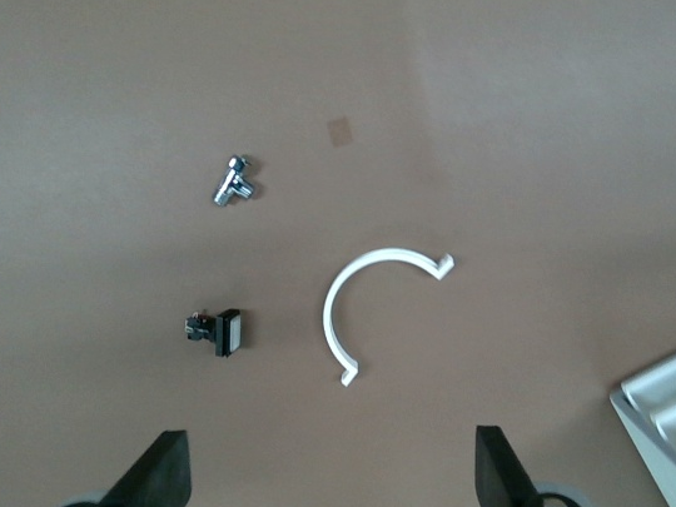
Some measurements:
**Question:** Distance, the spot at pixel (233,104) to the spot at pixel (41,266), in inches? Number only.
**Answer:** 12.0

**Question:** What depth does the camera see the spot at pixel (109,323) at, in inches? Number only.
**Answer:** 24.0

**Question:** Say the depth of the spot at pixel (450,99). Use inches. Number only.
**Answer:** 20.9

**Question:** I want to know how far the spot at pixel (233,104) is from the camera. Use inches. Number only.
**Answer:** 21.6

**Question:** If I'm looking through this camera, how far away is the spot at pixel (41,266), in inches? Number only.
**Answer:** 23.7

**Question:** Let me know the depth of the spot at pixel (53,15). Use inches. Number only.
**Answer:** 21.5

